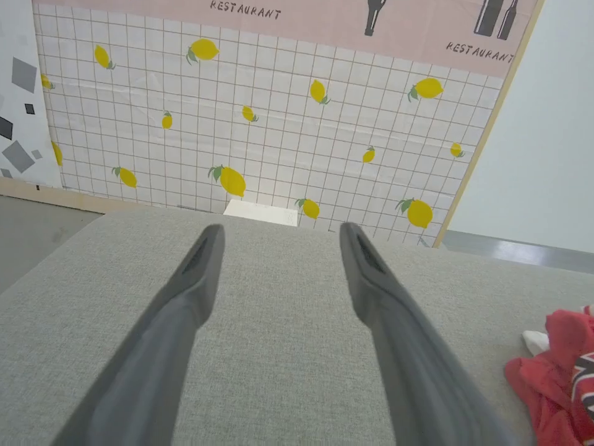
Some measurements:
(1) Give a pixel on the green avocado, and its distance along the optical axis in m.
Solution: I can't tell, because I don't see any green avocado.
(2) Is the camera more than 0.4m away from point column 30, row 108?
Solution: yes
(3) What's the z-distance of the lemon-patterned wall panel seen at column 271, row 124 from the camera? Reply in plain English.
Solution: It's about 0.854m away.
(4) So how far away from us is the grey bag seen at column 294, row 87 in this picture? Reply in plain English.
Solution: The camera can't see the grey bag from here.
